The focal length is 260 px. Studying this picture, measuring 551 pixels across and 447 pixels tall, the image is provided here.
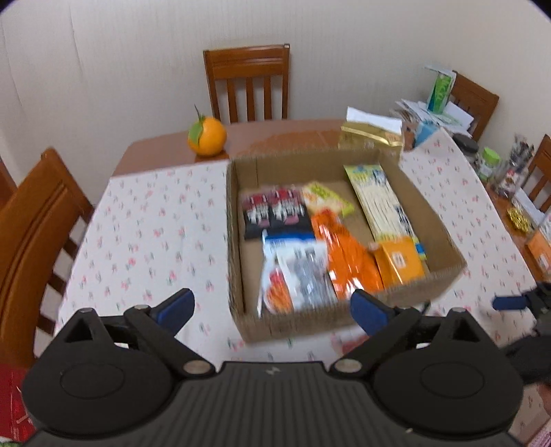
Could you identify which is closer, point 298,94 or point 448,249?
point 448,249

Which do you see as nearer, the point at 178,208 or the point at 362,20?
the point at 178,208

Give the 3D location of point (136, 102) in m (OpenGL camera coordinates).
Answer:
(-0.677, 0.643, -1.025)

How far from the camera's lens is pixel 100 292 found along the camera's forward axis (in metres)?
0.289

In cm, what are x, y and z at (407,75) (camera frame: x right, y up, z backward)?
(75.4, 86.9, -108.7)

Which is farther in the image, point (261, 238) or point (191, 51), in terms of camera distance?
point (191, 51)

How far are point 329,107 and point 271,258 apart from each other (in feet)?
3.917

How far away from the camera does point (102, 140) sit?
1.127 meters

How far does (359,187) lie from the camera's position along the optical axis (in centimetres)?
35.9

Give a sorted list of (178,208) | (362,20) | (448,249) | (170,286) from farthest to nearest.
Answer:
(362,20)
(178,208)
(170,286)
(448,249)

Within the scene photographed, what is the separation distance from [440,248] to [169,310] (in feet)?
0.974

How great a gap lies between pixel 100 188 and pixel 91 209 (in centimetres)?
118.2

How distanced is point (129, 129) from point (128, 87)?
0.238 m

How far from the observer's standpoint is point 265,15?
830 millimetres

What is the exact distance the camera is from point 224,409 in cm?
4.5

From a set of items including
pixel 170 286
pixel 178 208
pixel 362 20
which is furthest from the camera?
pixel 362 20

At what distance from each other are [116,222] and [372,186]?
1.367 feet

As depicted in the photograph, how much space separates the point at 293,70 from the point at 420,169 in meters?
0.892

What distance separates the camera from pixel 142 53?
850 millimetres

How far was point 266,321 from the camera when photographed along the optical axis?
20.3 centimetres

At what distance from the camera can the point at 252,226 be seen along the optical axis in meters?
0.324

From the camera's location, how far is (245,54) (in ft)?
3.017

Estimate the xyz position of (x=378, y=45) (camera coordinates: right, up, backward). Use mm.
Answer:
(538, 941, -961)
